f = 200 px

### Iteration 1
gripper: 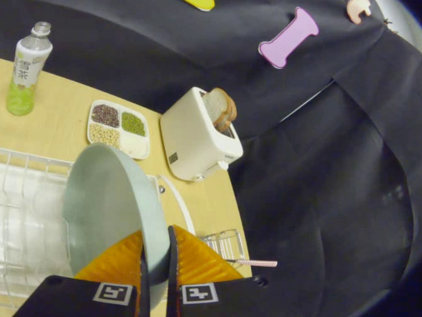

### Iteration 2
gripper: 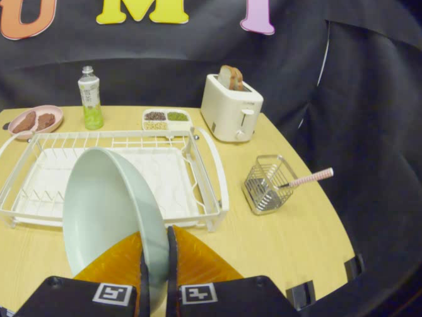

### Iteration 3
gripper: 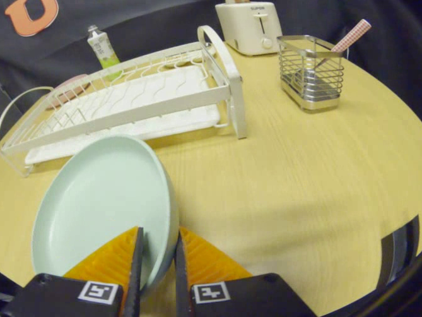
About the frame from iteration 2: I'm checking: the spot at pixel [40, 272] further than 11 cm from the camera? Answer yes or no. yes
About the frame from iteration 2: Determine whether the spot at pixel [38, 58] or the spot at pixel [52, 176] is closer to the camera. the spot at pixel [52, 176]
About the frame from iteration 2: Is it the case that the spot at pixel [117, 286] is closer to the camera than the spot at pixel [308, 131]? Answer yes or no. yes
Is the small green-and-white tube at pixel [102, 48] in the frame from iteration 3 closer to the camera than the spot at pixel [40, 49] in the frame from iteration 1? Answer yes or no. no
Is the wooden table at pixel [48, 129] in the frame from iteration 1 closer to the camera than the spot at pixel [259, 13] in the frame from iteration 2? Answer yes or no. yes
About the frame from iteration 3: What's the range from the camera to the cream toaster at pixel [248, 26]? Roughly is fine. 37 cm
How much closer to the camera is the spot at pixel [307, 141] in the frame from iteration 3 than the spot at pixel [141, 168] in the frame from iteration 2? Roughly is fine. 21 cm
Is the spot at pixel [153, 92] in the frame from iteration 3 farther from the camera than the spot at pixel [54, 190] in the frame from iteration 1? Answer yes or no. yes
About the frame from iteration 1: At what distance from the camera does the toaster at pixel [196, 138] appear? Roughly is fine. 48 cm
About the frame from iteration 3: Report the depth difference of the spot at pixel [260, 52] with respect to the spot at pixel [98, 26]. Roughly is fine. -11 cm
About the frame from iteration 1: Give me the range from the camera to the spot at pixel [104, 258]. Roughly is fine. 9 cm
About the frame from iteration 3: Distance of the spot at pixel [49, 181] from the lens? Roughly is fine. 25 cm
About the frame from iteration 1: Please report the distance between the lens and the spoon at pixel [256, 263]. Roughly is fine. 37 cm
